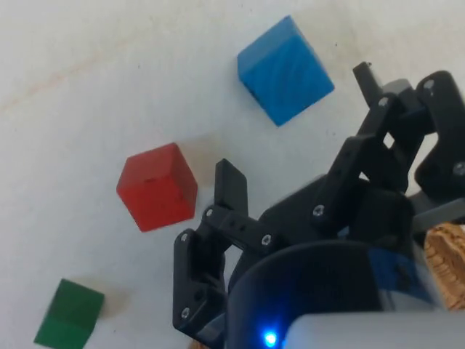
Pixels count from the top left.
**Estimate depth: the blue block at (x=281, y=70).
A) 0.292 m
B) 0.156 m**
A) 0.292 m

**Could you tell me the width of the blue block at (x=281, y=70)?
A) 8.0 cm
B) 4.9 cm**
B) 4.9 cm

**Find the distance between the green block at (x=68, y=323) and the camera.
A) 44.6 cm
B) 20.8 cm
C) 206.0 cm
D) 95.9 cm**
A) 44.6 cm

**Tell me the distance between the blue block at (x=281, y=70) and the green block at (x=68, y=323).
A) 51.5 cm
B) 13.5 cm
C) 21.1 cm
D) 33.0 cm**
D) 33.0 cm

